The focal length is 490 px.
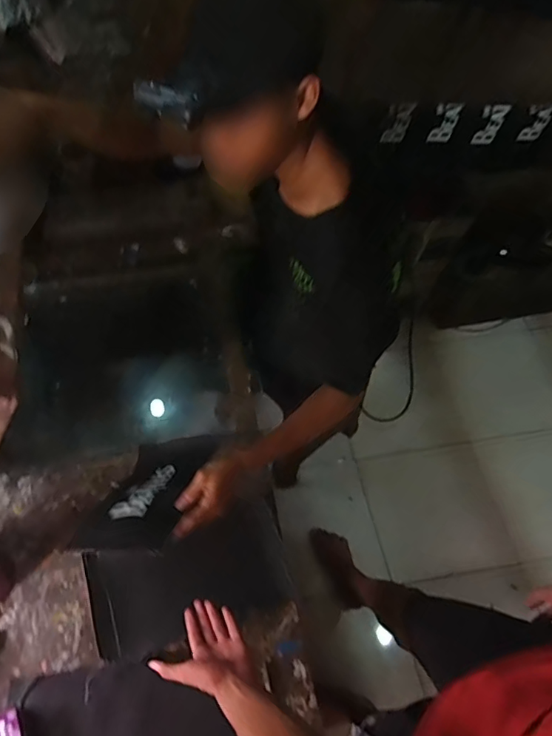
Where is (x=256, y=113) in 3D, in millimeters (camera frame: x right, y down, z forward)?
(-32, -334, 692)

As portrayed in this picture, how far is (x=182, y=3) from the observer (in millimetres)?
1136

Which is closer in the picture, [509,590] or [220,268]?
[220,268]

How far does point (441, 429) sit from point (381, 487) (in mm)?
304

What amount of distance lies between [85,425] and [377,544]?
941mm

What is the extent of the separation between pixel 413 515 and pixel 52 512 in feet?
3.705

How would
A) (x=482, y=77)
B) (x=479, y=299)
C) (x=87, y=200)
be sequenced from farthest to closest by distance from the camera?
1. (x=479, y=299)
2. (x=482, y=77)
3. (x=87, y=200)

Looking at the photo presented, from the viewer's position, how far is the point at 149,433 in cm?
125.6

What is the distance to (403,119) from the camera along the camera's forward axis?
1.246 meters

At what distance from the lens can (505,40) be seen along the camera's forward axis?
49.53 inches

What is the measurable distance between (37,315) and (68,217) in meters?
0.245

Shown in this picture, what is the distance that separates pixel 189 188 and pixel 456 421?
1163 millimetres

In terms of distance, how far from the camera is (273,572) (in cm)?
85.9

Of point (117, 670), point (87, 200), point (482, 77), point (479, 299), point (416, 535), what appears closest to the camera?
point (117, 670)

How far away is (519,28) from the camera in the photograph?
4.086 ft

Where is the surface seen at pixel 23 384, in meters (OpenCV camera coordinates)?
(-0.609, 0.043, 1.113)

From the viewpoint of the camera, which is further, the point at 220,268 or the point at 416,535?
the point at 416,535

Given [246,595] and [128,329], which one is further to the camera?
[128,329]

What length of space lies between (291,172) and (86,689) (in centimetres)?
90.5

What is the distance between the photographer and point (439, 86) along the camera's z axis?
53.75 inches

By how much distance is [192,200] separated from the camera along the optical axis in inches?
48.58

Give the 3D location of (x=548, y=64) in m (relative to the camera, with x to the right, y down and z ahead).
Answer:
(0.660, -0.739, 1.391)

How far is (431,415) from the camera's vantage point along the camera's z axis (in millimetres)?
1748
